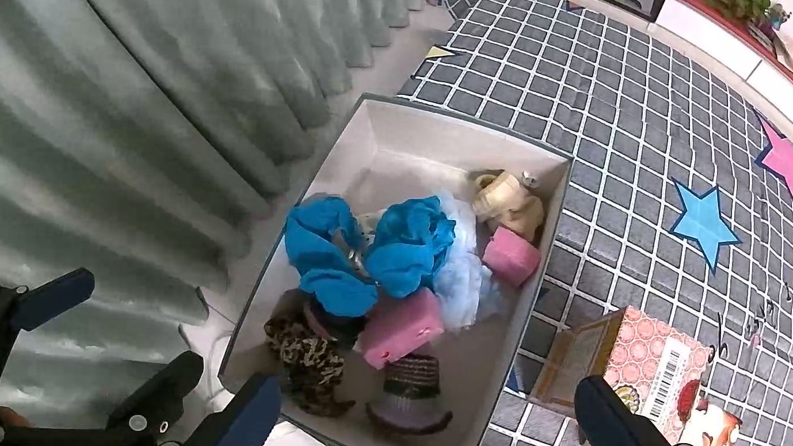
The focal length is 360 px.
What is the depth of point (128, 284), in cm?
60.0
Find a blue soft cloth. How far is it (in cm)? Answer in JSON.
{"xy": [414, 237], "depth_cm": 25.6}
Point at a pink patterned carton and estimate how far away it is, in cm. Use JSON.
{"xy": [647, 359], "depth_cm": 17.8}
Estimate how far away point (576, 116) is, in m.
0.39
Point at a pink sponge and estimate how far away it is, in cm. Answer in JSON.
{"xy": [509, 255], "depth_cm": 27.9}
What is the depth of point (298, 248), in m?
0.26
